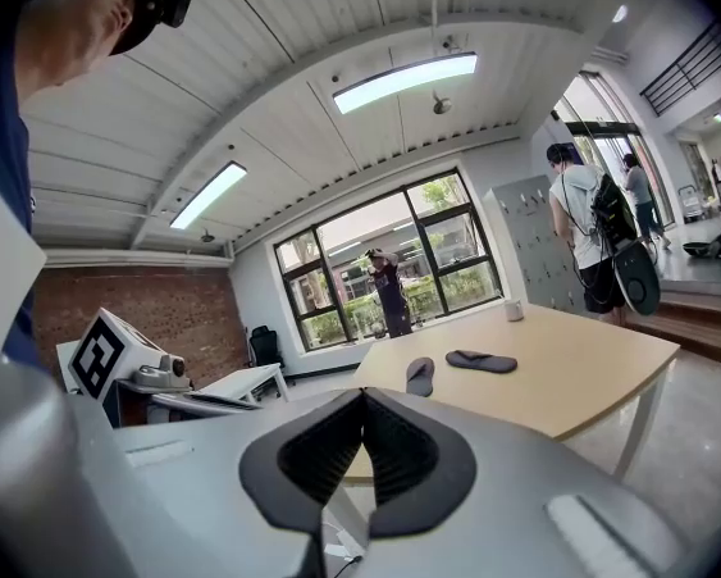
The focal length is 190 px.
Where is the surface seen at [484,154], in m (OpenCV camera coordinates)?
(1.781, -1.967, 2.138)

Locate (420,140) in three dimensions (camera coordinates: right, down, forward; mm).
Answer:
(801, -2028, 2159)

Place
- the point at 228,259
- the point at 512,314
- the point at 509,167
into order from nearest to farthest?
the point at 512,314 < the point at 509,167 < the point at 228,259

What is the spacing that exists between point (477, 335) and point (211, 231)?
3613mm

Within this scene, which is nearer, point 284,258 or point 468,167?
point 468,167

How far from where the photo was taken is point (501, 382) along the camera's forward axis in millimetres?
404

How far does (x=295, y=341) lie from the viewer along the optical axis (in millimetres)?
3154

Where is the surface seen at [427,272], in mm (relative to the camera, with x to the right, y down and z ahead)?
(1016, -258, 2817)

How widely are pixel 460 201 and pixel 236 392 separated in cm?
346.1

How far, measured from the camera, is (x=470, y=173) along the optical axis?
2237 millimetres

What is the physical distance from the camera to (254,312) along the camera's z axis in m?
3.311

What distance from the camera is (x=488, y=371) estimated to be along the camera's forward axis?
1.565 ft

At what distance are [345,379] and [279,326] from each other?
4.841 feet

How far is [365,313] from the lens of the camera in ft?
10.210

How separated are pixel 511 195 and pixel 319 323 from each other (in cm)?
341.9

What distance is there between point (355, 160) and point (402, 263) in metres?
1.631

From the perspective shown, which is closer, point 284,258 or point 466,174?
point 466,174

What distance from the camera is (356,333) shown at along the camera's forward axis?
3.169 metres

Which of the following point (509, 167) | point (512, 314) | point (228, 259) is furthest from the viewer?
point (228, 259)

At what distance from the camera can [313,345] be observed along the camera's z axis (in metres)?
3.389

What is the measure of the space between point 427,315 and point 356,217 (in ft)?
6.384

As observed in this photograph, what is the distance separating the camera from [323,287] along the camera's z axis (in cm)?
326.9

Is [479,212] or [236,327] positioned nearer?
[479,212]
